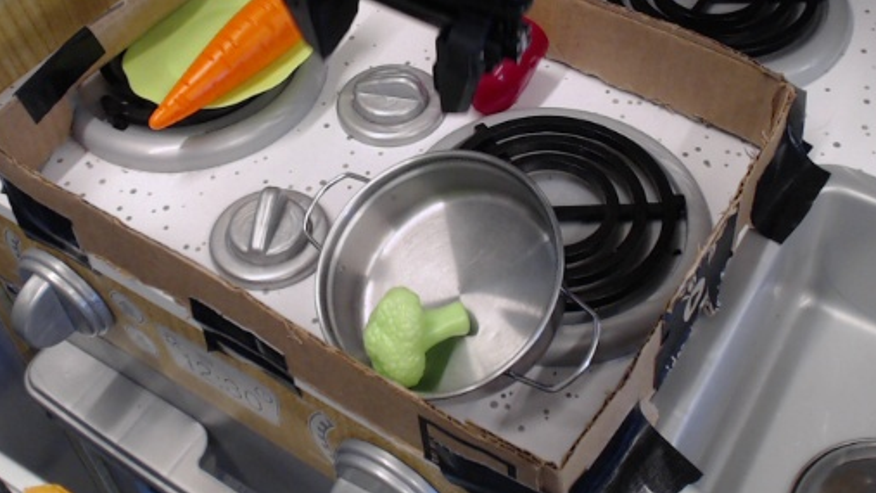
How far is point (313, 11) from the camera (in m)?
0.37
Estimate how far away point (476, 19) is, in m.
0.33
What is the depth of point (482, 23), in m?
0.33
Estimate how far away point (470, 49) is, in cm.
32.9
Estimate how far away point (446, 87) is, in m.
0.36
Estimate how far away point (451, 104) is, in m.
0.37
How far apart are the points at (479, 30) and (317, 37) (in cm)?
7.5
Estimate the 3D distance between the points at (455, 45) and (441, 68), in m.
0.02
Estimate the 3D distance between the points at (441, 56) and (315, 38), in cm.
6.2
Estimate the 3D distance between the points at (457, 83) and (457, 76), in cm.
0.5
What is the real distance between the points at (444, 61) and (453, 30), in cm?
1.4
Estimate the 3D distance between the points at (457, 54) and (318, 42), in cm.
6.9
